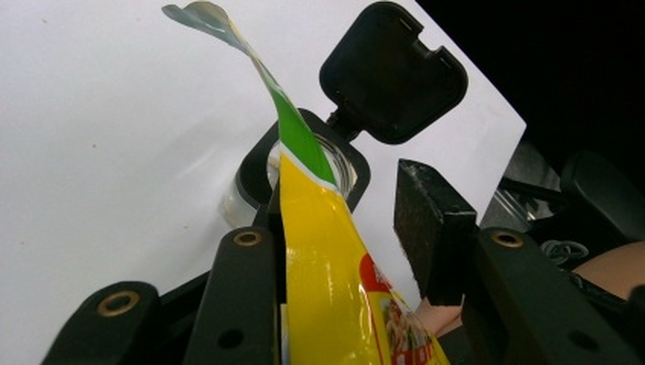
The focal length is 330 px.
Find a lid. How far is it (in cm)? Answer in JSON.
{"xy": [391, 72], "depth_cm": 18.9}
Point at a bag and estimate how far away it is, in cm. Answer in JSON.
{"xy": [320, 251], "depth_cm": 7.9}
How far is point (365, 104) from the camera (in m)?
0.21
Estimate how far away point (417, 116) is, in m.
0.20
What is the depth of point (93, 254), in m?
0.22
